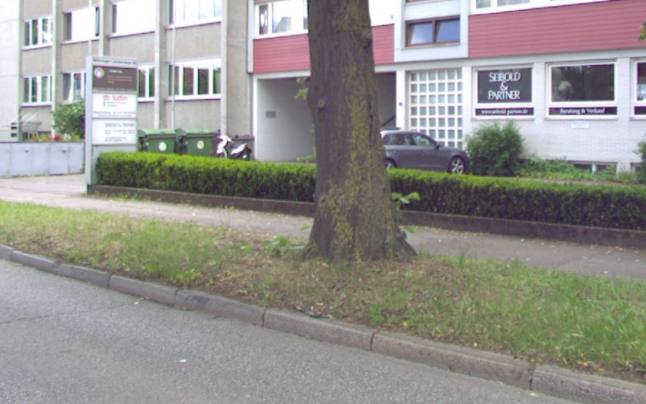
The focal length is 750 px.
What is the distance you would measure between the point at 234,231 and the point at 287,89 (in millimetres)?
22093

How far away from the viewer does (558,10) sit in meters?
22.1

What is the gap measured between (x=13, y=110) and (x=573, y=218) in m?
41.6

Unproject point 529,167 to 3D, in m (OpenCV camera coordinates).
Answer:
(6.31, -1.00, 22.75)

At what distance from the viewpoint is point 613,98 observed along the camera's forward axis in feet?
81.2

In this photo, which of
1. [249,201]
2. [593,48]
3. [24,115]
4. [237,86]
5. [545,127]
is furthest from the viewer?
[24,115]

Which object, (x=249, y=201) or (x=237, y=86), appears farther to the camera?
(x=237, y=86)

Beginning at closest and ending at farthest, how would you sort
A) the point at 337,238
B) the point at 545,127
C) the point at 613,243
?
the point at 613,243, the point at 337,238, the point at 545,127

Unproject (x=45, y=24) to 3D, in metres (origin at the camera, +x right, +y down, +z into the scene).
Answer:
(-15.92, -9.91, 43.15)

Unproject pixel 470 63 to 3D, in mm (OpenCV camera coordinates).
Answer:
(4915, -4453, 24615)

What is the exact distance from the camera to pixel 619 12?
821 inches

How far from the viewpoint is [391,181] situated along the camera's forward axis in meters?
7.29

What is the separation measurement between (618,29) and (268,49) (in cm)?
1484

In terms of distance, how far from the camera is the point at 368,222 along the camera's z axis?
6.93 m

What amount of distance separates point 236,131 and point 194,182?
16.5 m

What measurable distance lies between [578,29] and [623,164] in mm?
4088

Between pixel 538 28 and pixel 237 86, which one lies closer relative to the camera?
pixel 538 28

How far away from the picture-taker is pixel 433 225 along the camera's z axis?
1118cm

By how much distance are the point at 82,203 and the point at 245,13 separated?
1654 cm

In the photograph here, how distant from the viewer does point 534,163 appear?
2269 centimetres

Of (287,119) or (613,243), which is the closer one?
(613,243)

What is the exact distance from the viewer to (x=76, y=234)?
10.4m

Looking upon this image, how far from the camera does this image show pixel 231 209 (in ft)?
47.4
